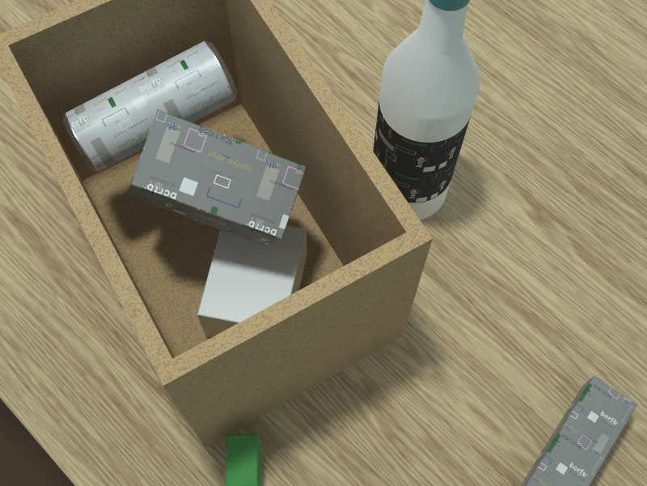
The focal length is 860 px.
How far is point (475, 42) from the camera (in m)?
0.907
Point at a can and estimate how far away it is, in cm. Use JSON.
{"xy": [140, 100], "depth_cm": 67.5}
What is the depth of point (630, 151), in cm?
85.6
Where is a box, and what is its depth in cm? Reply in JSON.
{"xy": [250, 278], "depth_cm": 73.2}
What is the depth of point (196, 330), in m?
0.777
